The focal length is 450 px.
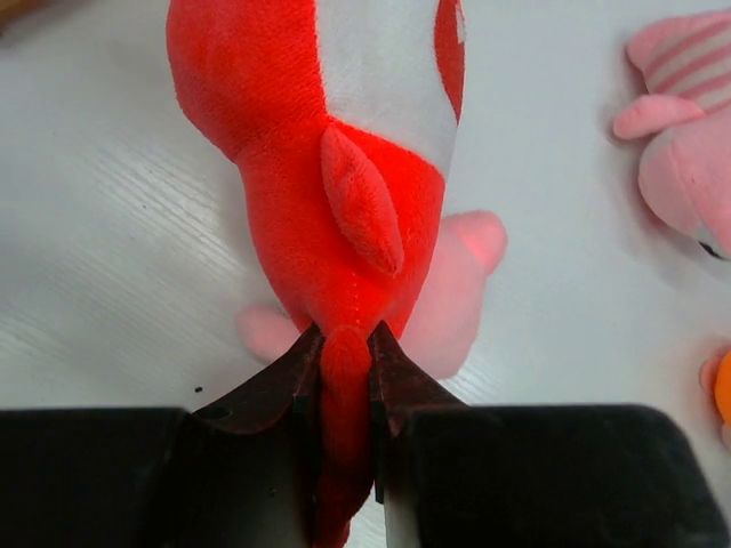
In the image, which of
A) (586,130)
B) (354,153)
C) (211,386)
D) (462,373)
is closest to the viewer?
(354,153)

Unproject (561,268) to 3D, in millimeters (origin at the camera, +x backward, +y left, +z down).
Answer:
(-342, -148, -9)

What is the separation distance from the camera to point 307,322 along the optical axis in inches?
5.28

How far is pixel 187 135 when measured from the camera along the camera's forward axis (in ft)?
0.91

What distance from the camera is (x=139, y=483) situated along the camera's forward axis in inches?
1.28

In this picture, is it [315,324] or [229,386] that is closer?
[315,324]

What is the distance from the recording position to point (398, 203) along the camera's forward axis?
12.3 cm

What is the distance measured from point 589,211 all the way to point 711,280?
0.13 m

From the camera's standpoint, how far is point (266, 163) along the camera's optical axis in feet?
0.41

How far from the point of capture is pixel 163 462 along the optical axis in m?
0.04

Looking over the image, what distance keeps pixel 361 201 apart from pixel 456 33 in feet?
0.22

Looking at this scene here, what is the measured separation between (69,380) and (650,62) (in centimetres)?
46.2

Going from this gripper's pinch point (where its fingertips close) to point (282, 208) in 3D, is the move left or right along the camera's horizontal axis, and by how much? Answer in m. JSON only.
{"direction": "left", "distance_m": 0.018}

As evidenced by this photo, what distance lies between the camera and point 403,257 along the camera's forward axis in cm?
12.5

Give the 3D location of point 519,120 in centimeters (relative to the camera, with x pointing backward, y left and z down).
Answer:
(-34.2, -11.5, -12.3)

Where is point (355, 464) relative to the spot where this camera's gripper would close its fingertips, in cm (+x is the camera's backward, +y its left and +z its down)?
(4.5, -0.3, 2.7)

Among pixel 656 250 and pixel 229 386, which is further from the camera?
pixel 656 250

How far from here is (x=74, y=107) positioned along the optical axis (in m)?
0.26

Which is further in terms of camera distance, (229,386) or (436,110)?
(229,386)

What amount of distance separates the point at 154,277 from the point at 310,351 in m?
0.19

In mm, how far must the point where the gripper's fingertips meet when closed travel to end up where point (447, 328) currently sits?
91

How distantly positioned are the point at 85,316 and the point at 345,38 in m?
0.23

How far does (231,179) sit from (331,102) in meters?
0.18

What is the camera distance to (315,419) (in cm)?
10.0

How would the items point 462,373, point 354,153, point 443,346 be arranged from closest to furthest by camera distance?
point 354,153 → point 443,346 → point 462,373

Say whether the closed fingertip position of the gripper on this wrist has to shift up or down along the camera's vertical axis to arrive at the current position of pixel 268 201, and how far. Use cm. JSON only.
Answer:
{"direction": "up", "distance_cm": 3.9}

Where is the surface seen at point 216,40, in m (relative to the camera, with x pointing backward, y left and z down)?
(-0.118, 0.041, -0.064)
